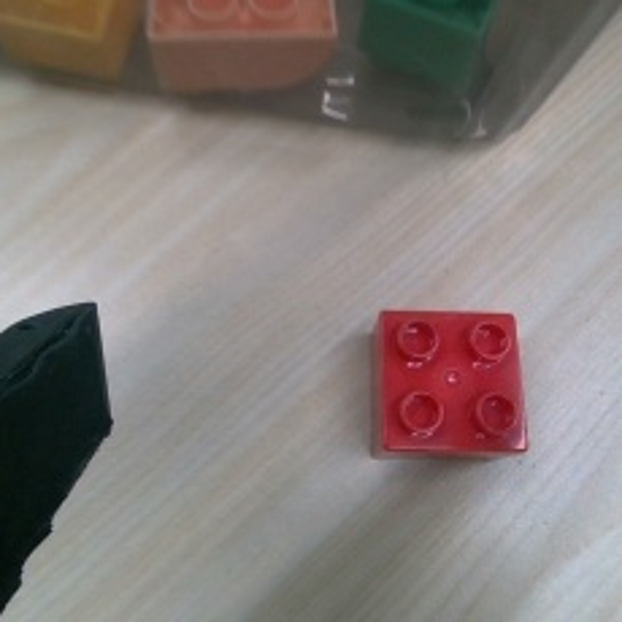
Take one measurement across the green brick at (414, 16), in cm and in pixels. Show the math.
True size ≈ 2.7 cm
Edge pixels: (365, 4), (486, 34)
Size in pixels = √((486 - 365)² + (34 - 4)²) = 125 px
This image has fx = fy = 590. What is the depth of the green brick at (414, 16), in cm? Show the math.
Depth = focal length × true size / size in pixels = 590 × 2.7 / 125 = 12.7 cm
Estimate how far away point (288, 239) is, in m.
0.161
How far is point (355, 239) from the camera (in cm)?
16.2
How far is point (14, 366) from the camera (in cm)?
7.2
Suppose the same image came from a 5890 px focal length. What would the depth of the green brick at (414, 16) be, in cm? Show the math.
Depth = focal length × true size / size in pixels = 5890 × 2.7 / 125 = 127.2 cm
